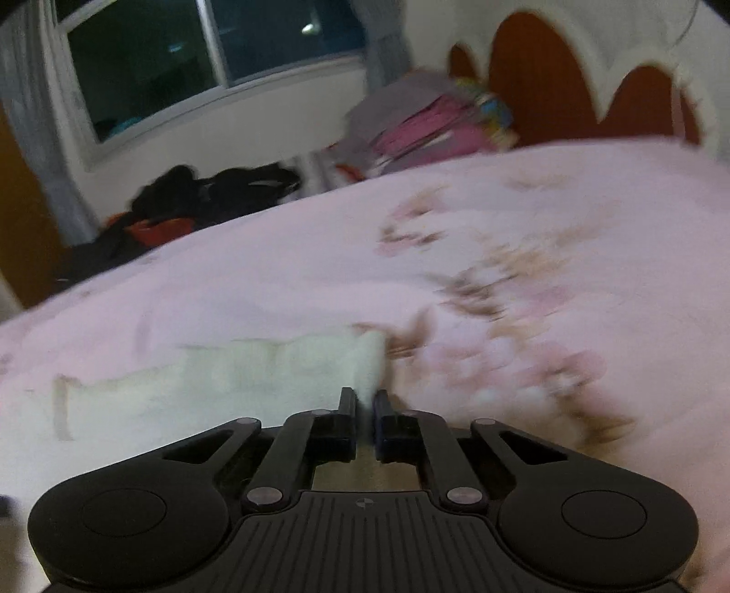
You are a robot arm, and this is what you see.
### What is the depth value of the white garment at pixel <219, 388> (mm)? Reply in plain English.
The camera is separated from the white garment at pixel <219, 388> by 183 millimetres.

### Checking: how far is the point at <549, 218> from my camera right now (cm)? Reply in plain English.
From where the picture was taken, the point at <549, 218> is about 24.8 centimetres away.

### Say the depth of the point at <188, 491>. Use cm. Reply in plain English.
Along the camera's viewing axis, the point at <188, 491> is 5.3 centimetres out.

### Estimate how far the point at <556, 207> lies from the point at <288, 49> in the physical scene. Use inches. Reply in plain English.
The point at <288, 49> and the point at <556, 207> are 65.7 inches apart.

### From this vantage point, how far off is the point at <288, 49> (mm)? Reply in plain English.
The camera is separated from the point at <288, 49> by 1267 millimetres.

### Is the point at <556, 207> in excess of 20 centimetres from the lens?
yes

